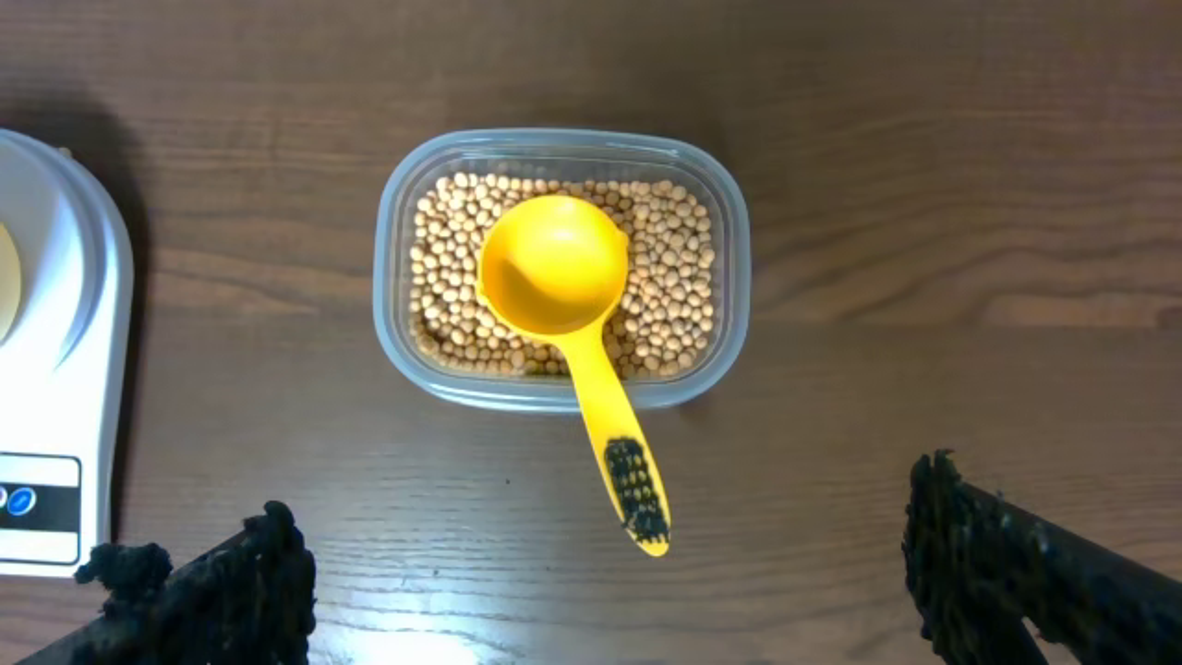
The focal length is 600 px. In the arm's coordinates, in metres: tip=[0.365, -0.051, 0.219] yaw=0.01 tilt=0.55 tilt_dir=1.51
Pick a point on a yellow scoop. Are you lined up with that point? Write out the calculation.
Yellow scoop: at (551, 279)
Going straight down, the gripper lands at: (568, 445)
Error right in the picture ≈ -0.009 m
Error up in the picture ≈ 0.078 m
Picture right, in the arm's axes = (cos(yaw), sin(yaw)) = (cos(0.01), sin(0.01)) = (1.000, 0.010)
Picture up, in the arm's axes = (-sin(yaw), cos(yaw)) = (-0.010, 1.000)
Move = error right · picture right + error up · picture up = -0.009 · (1.000, 0.010) + 0.078 · (-0.010, 1.000) = (-0.010, 0.078) m
Goal = tip + move = (0.365, -0.051) + (-0.010, 0.078) = (0.355, 0.027) m
Length of the move = √((-0.010)² + 0.078²) = 0.079 m
Lined up (within 0.02 m)? 0.079 ≥ 0.02, so no
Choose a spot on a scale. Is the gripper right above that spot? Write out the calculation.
Scale: at (63, 342)
Going straight down, the gripper lands at: (568, 445)
Error right in the picture ≈ -0.245 m
Error up in the picture ≈ 0.050 m
Picture right, in the arm's axes = (cos(yaw), sin(yaw)) = (cos(0.01), sin(0.01)) = (1.000, 0.010)
Picture up, in the arm's axes = (-sin(yaw), cos(yaw)) = (-0.010, 1.000)
Move = error right · picture right + error up · picture up = -0.245 · (1.000, 0.010) + 0.050 · (-0.010, 1.000) = (-0.245, 0.048) m
Goal = tip + move = (0.365, -0.051) + (-0.245, 0.048) = (0.120, -0.003) m
Length of the move = √((-0.245)² + 0.048²) = 0.250 m
Lined up (within 0.02 m)? 0.250 ≥ 0.02, so no
